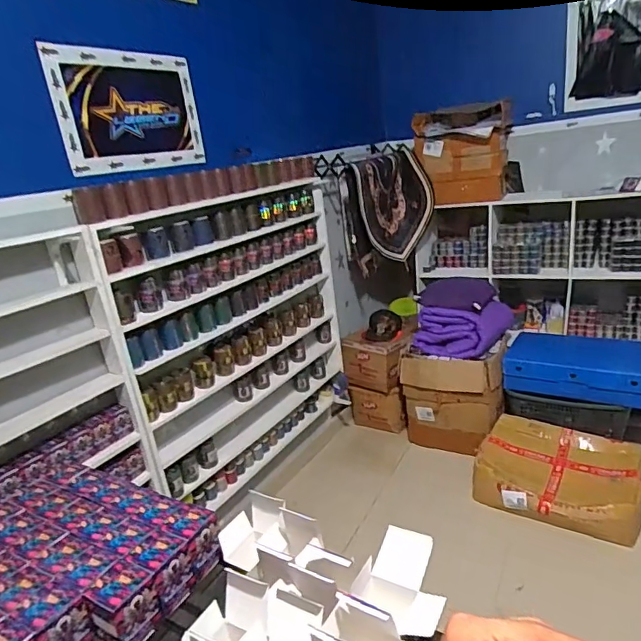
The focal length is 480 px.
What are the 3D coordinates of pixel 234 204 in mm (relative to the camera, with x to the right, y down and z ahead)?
(-352, -473, 1935)

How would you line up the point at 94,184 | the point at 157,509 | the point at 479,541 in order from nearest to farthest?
the point at 157,509, the point at 94,184, the point at 479,541

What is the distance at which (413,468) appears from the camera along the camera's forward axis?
94.22 inches

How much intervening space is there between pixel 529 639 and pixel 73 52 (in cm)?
174.6

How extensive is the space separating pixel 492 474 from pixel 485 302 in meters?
0.787

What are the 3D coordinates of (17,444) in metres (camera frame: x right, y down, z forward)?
(-0.844, 0.345, 1.324)

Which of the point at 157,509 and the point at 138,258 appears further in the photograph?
the point at 138,258

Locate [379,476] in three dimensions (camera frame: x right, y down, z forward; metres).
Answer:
(0.296, 0.780, 2.375)

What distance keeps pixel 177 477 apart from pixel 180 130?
130.6 centimetres

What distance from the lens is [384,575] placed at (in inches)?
26.19

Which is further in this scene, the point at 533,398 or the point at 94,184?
the point at 533,398

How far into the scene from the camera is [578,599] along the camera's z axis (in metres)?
1.664

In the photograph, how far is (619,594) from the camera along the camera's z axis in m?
1.620

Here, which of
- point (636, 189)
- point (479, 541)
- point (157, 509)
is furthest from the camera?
point (636, 189)

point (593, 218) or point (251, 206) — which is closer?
point (251, 206)

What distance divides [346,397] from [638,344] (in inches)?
57.18

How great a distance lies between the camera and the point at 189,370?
5.984ft

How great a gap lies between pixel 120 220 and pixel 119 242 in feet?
0.230

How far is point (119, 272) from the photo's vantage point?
4.954ft

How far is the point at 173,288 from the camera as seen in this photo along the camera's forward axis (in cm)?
173.0

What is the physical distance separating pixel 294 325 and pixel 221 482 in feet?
2.579

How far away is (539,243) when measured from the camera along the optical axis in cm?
258.3

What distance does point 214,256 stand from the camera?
1.869 metres
